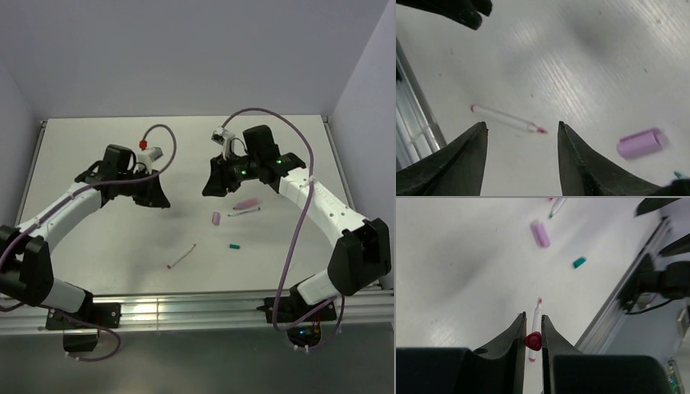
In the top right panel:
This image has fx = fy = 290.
Question: What is the remaining forward travel for the fingers to reach the red-tipped pen at column 508, row 119?
1: 29.9 centimeters 2: 13.8 centimeters 3: 64.6 centimeters 4: 6.4 centimeters
Answer: 2

Question: Which way must you shift to be aligned with the red-tipped pen at column 508, row 119: left or right?
1: left 2: right
Answer: 1

